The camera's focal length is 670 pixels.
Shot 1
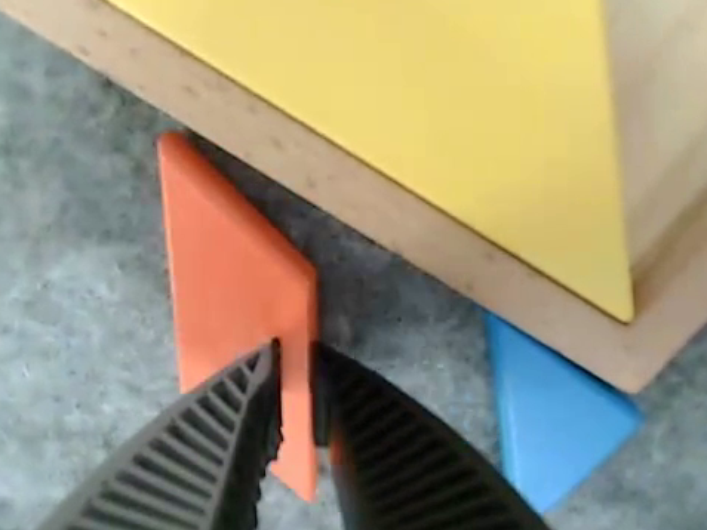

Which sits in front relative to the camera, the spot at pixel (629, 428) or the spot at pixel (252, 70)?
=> spot at pixel (252, 70)
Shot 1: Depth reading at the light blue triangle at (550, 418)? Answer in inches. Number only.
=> 4.9
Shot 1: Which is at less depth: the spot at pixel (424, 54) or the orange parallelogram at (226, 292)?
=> spot at pixel (424, 54)
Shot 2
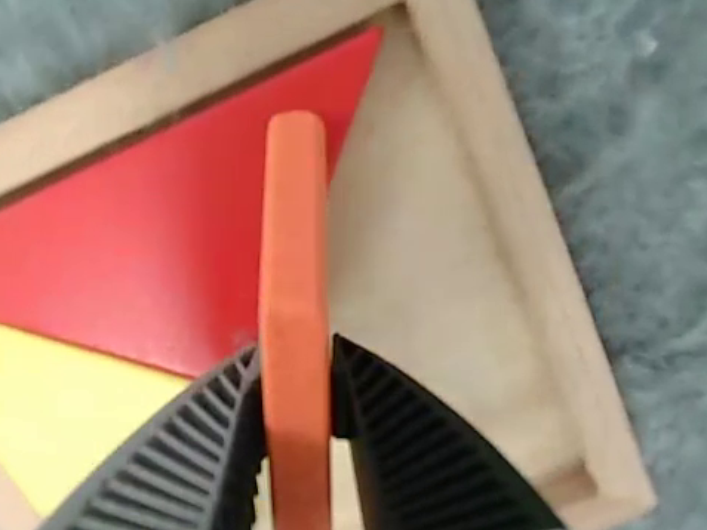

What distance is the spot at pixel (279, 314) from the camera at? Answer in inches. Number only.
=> 3.6
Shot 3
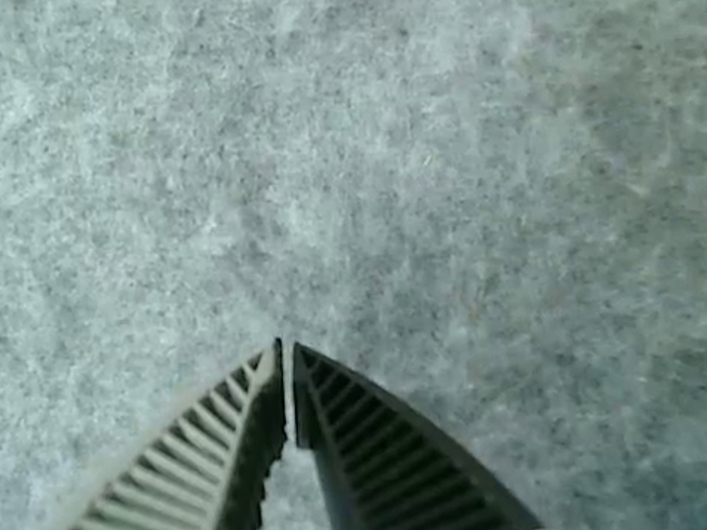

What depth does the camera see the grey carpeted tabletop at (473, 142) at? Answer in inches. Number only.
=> 5.9
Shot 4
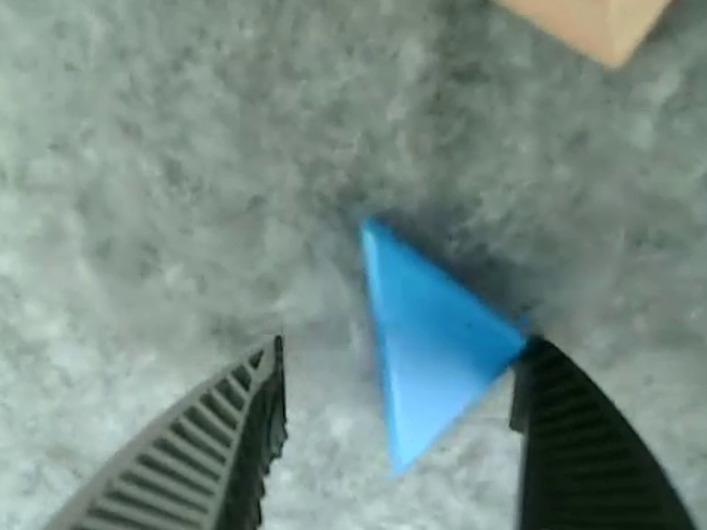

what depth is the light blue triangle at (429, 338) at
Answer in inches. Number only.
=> 4.5
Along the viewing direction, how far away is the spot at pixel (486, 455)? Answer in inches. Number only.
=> 5.2
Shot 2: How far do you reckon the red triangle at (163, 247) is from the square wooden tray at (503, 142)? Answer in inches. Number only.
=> 2.5
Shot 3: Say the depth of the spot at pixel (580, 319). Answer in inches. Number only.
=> 5.6
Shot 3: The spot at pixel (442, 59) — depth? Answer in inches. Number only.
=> 6.0
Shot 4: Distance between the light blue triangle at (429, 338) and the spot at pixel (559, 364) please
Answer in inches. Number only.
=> 0.9
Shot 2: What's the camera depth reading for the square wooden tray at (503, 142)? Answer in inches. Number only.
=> 4.7
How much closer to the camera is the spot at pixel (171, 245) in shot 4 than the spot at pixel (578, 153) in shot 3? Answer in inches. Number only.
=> 1.1
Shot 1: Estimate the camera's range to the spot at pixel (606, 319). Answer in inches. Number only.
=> 4.4
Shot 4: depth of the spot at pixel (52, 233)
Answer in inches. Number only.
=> 4.6
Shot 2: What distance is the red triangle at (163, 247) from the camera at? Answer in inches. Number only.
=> 4.6
